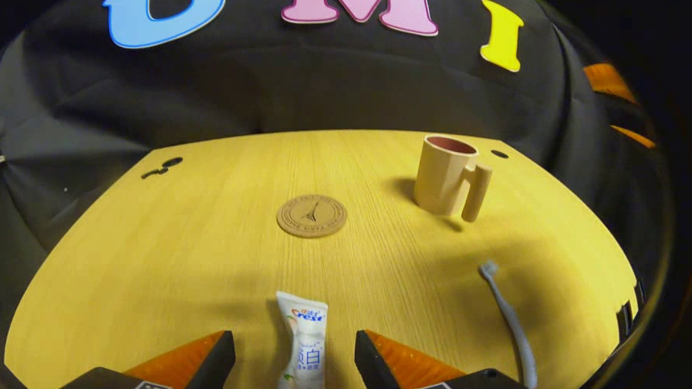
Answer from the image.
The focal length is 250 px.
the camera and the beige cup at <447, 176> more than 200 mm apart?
Yes
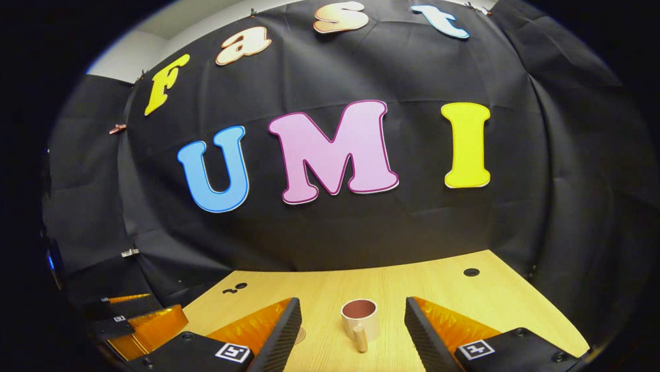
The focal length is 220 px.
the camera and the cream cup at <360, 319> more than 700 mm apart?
No
